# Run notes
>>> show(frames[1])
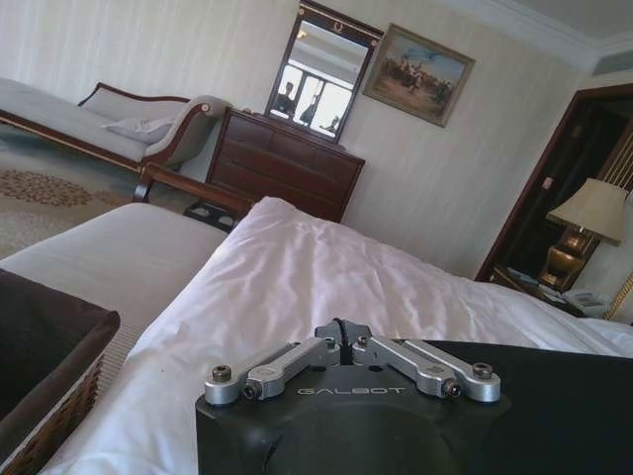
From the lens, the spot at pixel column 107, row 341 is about 0.51 meters away.
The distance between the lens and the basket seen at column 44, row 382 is 0.40 meters.
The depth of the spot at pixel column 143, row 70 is 3.30 meters.
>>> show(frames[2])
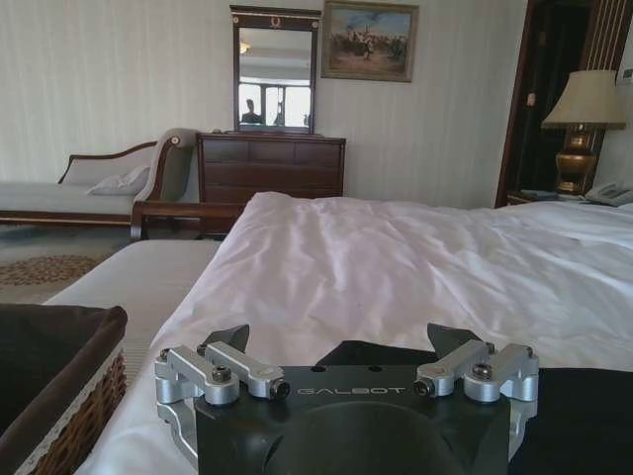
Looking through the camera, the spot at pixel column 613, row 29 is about 2.39 meters away.
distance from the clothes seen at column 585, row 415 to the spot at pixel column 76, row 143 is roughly 3.90 meters
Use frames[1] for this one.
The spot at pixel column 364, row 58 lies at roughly 3.28 meters from the camera.
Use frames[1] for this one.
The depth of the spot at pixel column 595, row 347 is 1.30 meters.
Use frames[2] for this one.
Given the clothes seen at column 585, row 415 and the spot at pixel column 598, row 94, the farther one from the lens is the spot at pixel column 598, row 94.
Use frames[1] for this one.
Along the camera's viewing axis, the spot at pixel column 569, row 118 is 3.34 meters out.
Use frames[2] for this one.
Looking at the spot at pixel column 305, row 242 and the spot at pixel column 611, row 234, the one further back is the spot at pixel column 611, row 234.
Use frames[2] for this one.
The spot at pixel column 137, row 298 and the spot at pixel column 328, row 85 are 2.85 meters apart.
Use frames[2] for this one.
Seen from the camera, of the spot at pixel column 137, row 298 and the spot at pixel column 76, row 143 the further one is the spot at pixel column 76, row 143.
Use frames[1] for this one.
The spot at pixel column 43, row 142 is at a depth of 3.24 meters.
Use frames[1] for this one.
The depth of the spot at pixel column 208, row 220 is 2.95 meters.
